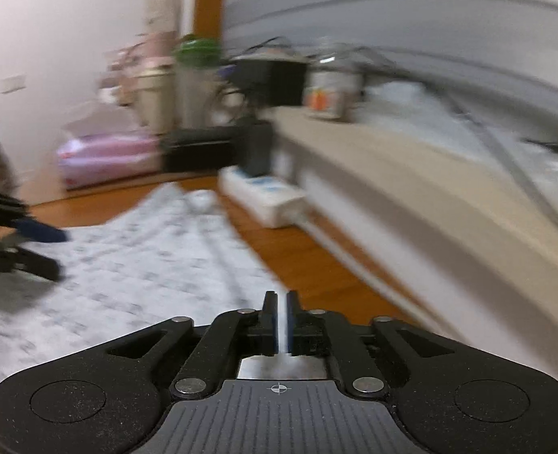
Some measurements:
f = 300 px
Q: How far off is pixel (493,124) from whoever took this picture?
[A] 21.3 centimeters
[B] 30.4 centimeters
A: A
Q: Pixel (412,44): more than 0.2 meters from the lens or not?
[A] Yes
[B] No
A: A
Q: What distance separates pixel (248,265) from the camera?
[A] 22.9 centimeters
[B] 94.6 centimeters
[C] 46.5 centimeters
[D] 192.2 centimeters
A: A
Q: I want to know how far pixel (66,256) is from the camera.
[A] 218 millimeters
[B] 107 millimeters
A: A
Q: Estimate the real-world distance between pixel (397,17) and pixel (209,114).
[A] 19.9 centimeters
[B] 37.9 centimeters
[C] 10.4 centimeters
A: B
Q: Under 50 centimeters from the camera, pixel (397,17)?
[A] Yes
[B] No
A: A
